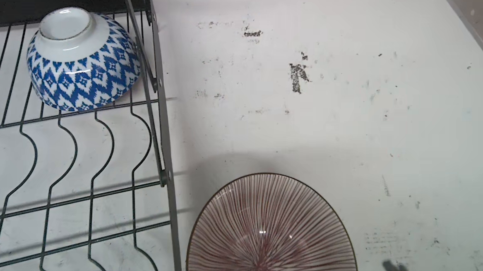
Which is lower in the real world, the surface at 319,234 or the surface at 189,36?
The surface at 189,36.
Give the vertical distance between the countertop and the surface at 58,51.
74 mm.
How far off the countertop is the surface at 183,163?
0 mm.
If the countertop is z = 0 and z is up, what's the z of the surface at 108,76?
51 mm.
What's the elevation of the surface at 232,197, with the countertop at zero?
69 mm.
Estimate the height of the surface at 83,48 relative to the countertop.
73 mm.
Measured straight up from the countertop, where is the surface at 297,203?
59 mm.
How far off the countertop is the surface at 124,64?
50 mm.
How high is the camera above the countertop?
270 mm.
